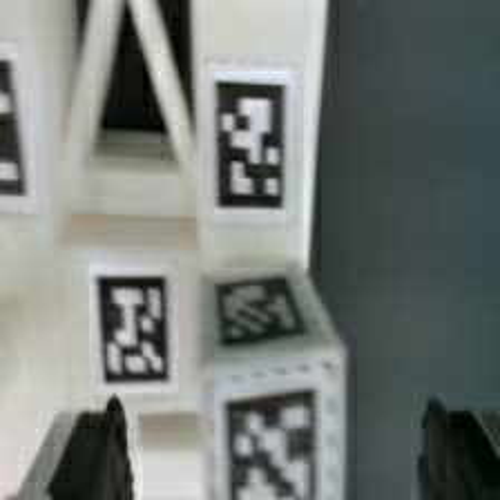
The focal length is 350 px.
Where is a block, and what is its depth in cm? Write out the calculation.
Location: (275, 360)
Edges: (204, 381), (344, 381)
Span in the image = 344 - 204 = 140 px
True span ≈ 3.1 cm
Distance from the camera = focal length × true span / span in the image = 350 × 3.1 / 140 = 7.8 cm
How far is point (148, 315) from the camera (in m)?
0.106
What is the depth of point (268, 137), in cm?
10.0
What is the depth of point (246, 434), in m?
0.078
